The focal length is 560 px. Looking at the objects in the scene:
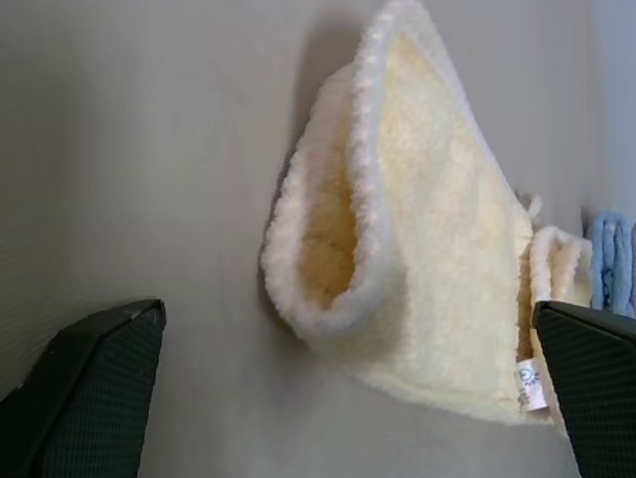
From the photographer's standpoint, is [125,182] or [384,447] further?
[384,447]

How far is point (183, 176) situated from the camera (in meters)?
0.110

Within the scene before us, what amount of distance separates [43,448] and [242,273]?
0.067m

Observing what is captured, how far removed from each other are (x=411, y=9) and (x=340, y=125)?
37 mm

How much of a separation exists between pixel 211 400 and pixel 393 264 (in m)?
0.046

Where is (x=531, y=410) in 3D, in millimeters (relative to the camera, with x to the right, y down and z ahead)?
(95, 77, 248)

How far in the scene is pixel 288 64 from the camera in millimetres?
144

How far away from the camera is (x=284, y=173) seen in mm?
137

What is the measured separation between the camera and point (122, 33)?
10.1 cm

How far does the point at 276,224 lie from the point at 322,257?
0.013 meters

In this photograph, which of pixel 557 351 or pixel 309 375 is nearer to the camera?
pixel 557 351

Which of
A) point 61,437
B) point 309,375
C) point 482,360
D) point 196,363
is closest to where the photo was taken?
point 61,437

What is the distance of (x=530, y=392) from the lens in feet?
0.805

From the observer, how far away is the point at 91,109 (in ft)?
0.304

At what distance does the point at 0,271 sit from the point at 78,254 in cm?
1.2

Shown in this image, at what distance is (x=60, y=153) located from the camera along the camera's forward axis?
8.8cm

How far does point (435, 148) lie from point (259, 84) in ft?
0.186

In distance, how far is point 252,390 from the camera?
0.122m

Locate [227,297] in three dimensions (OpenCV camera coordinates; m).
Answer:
(-0.019, 0.012, 0.117)

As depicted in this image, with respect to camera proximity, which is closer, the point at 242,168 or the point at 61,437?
the point at 61,437

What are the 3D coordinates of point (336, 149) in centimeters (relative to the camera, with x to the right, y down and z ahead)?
(0.4, -2.0, 12.7)

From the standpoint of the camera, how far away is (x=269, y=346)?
126 mm

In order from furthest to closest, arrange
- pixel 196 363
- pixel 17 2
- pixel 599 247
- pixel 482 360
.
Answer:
pixel 599 247
pixel 482 360
pixel 196 363
pixel 17 2
